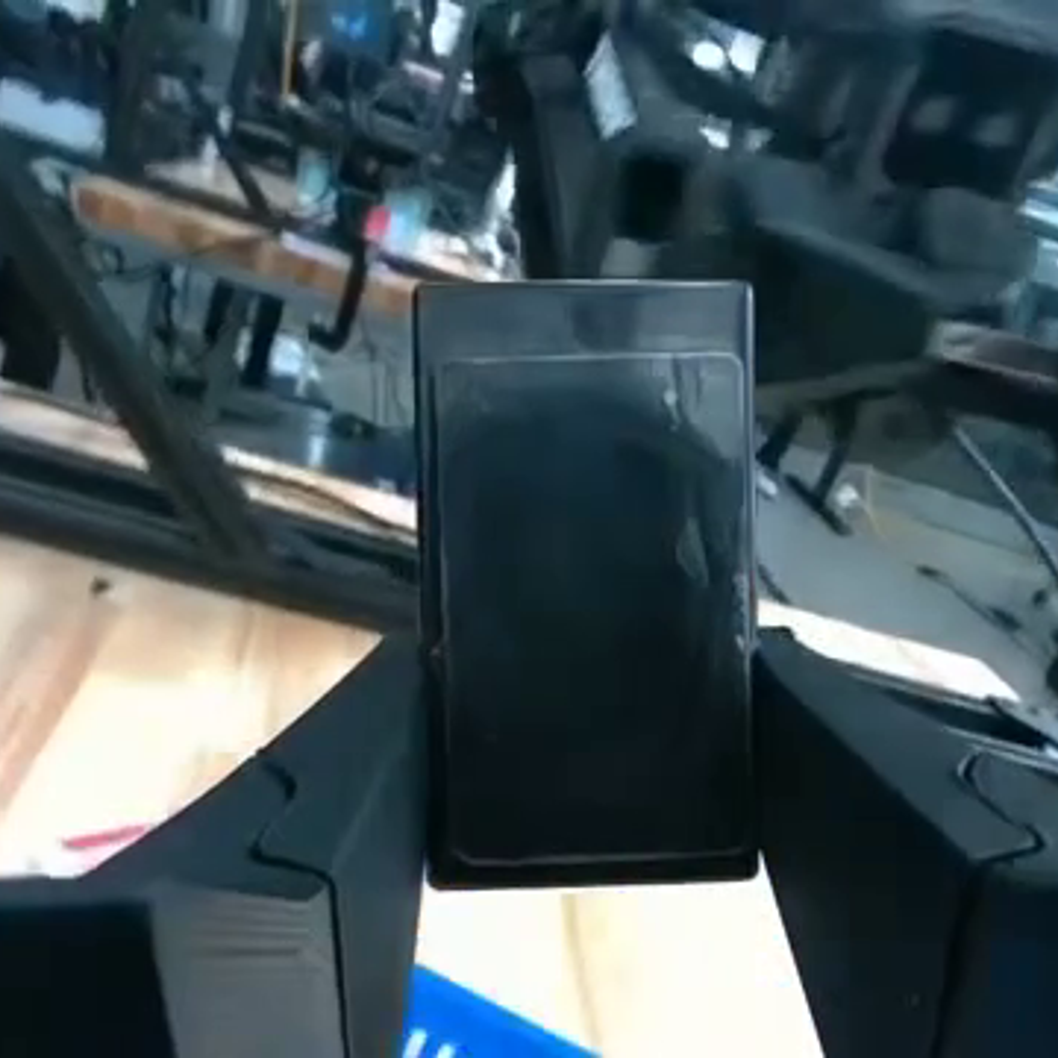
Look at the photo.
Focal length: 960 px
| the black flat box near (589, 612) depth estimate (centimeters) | 9.4 |
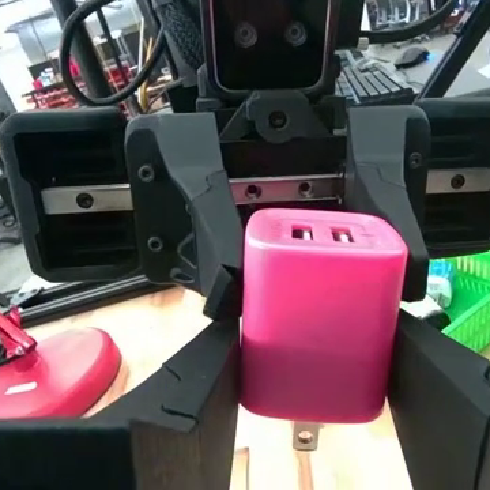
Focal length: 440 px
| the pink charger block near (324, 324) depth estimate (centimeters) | 8.6 |
